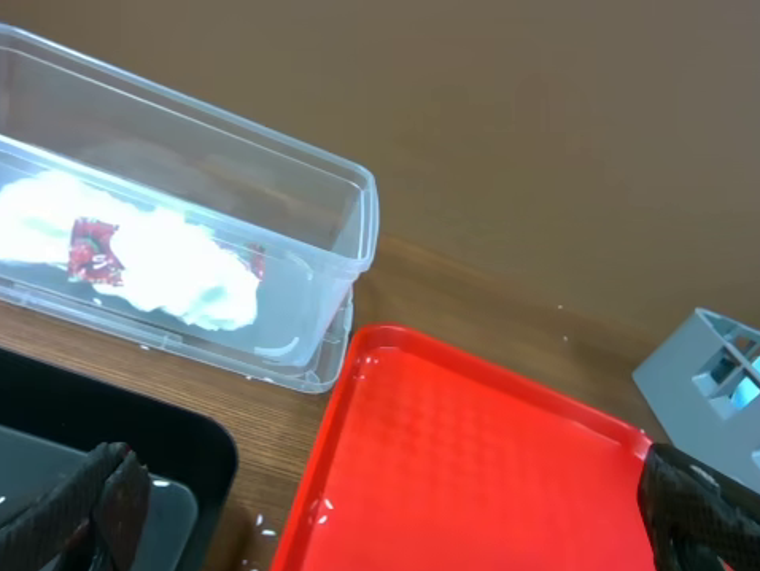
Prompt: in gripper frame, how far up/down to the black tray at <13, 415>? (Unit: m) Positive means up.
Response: -0.092

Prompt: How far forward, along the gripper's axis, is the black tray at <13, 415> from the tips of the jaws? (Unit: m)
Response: 0.123

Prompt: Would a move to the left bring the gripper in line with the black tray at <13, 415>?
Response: Yes.

